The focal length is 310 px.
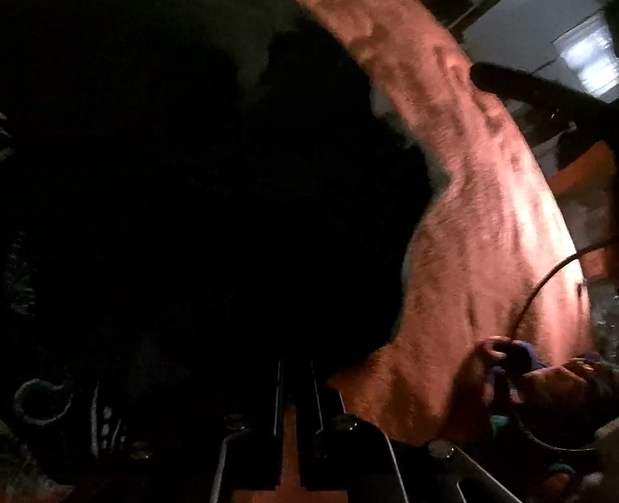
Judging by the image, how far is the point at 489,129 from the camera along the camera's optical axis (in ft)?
1.155

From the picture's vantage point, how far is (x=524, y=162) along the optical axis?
0.390 meters

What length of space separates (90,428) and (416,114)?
326 mm

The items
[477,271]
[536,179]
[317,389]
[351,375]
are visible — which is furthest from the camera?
[536,179]

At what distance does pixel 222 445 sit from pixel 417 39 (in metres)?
0.507

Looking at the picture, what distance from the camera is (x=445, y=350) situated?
7.33 inches

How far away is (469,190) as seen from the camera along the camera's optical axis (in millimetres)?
260

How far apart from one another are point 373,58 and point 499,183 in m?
0.193

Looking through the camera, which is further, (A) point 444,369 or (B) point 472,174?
(B) point 472,174

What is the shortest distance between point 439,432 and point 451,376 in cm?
3.8

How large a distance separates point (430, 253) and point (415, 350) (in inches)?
2.69

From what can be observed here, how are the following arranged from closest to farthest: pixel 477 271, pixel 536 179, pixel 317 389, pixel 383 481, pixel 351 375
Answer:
pixel 383 481, pixel 317 389, pixel 351 375, pixel 477 271, pixel 536 179

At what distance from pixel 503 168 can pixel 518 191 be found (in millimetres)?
36

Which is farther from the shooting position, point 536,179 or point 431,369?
point 536,179

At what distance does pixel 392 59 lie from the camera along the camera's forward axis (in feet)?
0.955

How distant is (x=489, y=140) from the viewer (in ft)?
1.101

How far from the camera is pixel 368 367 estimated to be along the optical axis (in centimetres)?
15.5

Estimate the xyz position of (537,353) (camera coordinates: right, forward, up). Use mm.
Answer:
(245, 253, -101)

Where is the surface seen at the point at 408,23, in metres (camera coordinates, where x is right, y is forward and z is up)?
(0.163, 0.382, 0.368)

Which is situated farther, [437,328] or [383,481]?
[437,328]

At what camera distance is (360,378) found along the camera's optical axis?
150 mm

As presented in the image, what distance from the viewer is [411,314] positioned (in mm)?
180

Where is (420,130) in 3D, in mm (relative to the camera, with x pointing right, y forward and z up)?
(100, 255, 110)
